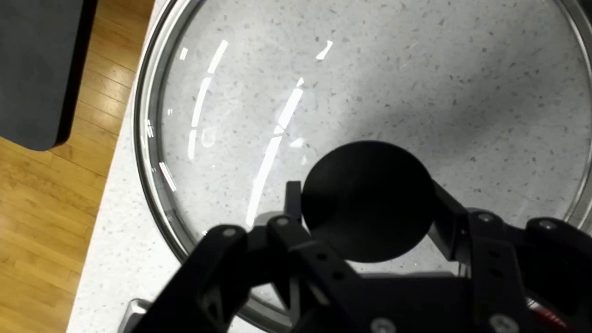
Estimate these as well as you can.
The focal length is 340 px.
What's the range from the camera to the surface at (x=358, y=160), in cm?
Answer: 14.4 centimetres
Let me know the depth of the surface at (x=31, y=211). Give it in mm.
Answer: 1298 millimetres
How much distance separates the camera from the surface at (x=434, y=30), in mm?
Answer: 183 millimetres
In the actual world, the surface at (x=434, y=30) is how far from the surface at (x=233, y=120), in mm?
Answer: 126 millimetres
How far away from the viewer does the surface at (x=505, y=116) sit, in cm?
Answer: 19.3 centimetres
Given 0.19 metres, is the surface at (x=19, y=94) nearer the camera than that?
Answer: no
